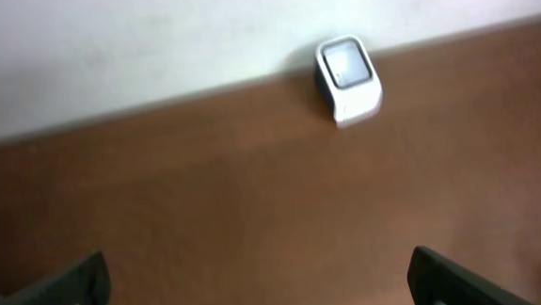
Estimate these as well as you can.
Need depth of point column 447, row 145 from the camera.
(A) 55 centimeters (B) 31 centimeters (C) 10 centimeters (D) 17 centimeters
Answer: A
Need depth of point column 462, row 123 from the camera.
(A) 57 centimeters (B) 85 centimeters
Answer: A
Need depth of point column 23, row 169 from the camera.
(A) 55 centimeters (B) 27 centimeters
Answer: A
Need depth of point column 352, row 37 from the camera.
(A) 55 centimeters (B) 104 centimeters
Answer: A
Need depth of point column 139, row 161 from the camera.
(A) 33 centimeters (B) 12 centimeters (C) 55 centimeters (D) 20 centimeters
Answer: C
